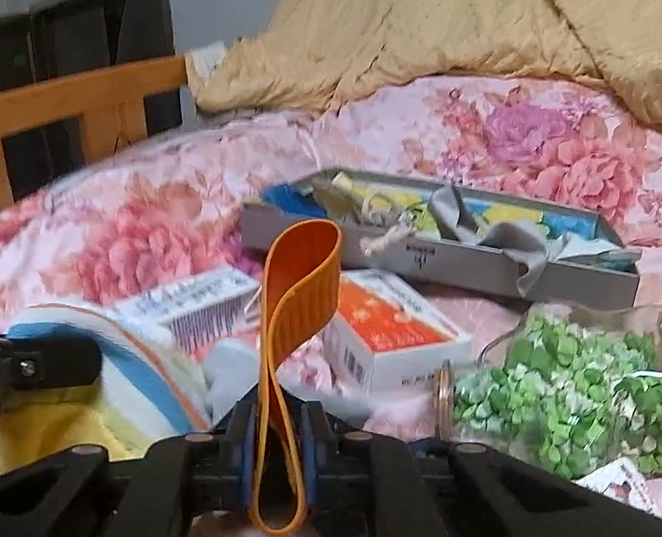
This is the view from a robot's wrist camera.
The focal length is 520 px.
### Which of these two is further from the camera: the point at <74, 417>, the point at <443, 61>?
the point at <443, 61>

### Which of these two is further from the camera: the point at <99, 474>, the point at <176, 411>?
the point at <176, 411>

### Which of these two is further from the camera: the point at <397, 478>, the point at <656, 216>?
the point at <656, 216>

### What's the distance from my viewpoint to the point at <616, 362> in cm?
27.2 cm

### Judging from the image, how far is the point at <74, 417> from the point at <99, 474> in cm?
11.9 cm

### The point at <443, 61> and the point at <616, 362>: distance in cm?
62.3 cm

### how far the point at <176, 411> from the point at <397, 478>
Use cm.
13.0 cm

